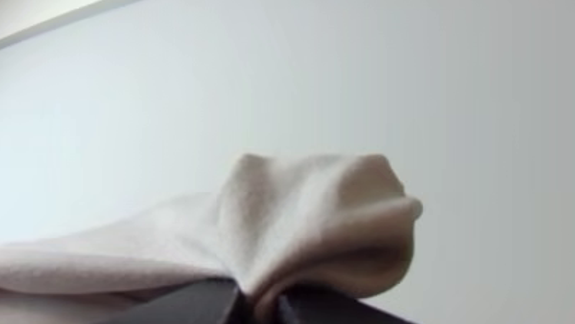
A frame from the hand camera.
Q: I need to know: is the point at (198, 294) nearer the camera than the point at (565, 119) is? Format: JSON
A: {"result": true}
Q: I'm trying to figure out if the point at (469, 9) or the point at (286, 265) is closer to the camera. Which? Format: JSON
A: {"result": "point at (286, 265)"}
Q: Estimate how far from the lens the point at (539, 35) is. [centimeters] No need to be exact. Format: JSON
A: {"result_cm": 62}
